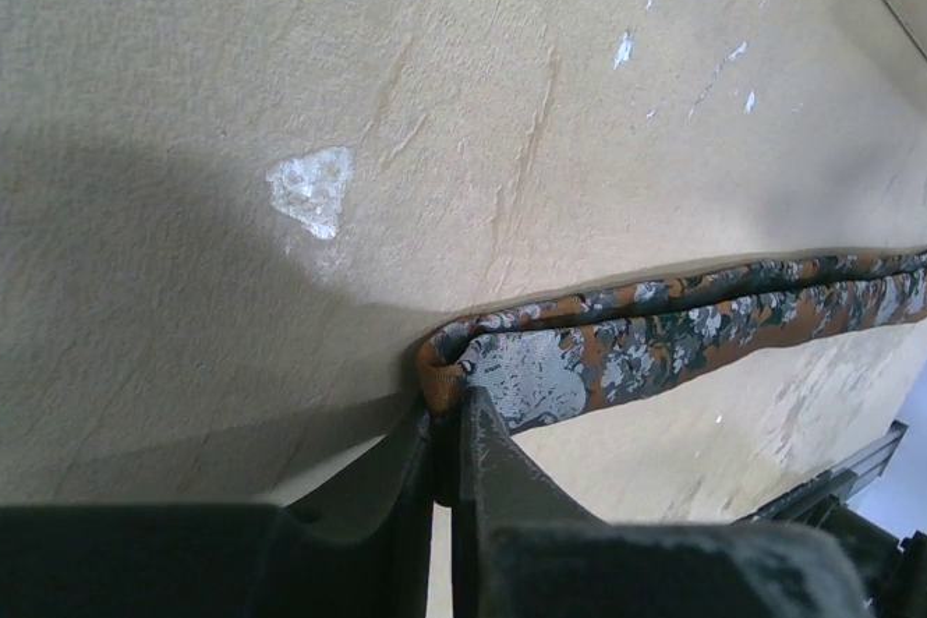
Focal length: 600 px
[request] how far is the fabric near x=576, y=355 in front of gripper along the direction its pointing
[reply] 2.1 cm
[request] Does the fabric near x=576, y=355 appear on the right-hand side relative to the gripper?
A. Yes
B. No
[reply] A
